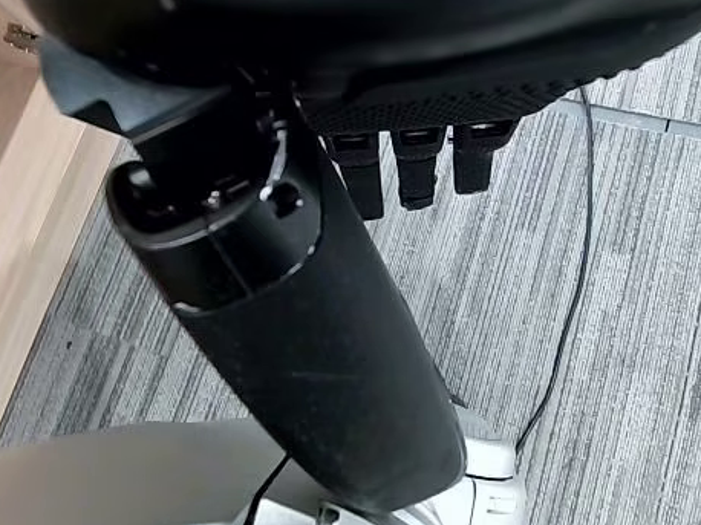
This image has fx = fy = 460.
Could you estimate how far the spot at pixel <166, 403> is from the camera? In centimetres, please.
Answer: approx. 62.7 cm
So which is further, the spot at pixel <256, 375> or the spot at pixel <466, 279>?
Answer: the spot at pixel <466, 279>
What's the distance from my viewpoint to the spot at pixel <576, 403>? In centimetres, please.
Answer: approx. 52.2 cm
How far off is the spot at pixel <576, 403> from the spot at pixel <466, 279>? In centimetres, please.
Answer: approx. 18.7 cm
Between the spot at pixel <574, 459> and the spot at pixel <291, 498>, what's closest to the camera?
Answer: the spot at pixel <291, 498>
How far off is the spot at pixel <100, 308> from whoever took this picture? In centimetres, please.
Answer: approx. 67.2 cm
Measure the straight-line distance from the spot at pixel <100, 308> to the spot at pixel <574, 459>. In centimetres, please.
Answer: approx. 64.9 cm
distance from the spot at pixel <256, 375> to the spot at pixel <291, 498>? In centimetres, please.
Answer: approx. 7.3 cm
